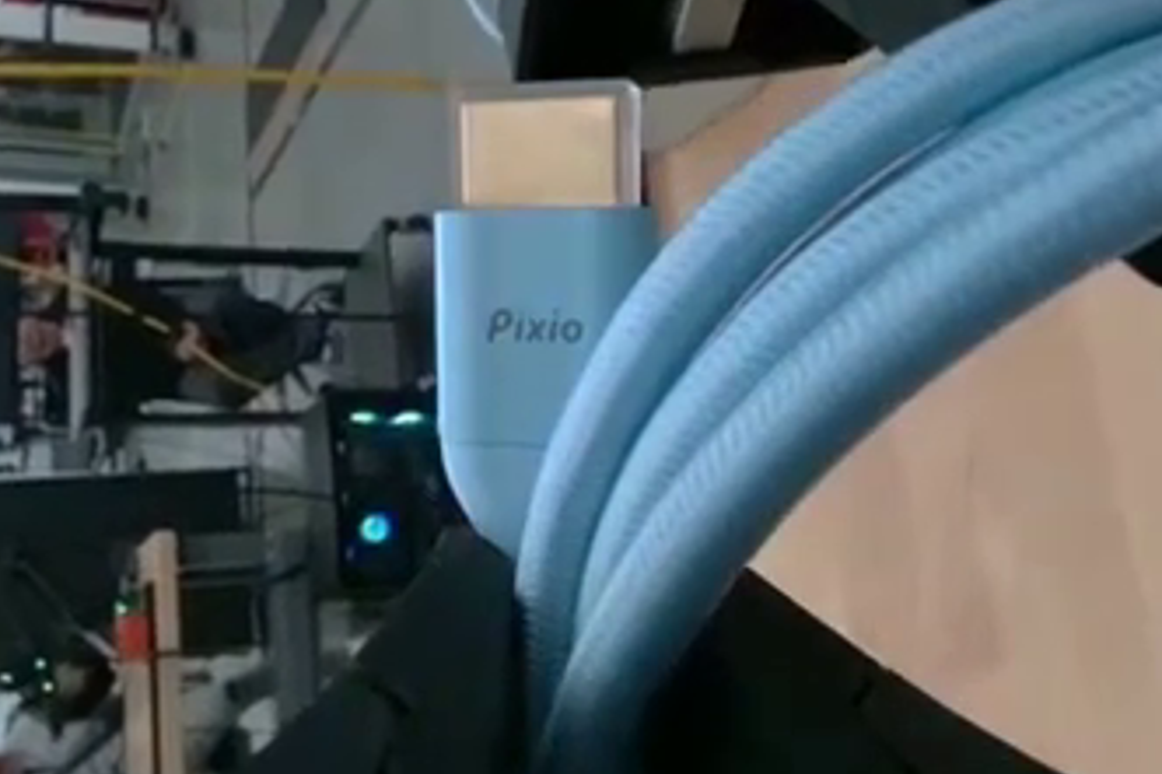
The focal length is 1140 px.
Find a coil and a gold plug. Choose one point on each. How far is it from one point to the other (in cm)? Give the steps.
Coil: at (638, 600), depth ~ 7.7 cm
Gold plug: at (540, 152), depth ~ 10.0 cm
Offset across the image ~ 3.5 cm
Depth offset = 10.0 - 7.7 = 2.3 cm
Total distance = sqrt(offset across the image**2 + depth offset**2) = sqrt(3.5**2 + 2.3**2) = 4.2 cm
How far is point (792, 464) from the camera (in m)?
0.072
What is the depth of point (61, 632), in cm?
284.8
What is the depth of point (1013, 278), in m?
0.066
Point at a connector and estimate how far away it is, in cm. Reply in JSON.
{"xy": [537, 358], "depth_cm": 9.7}
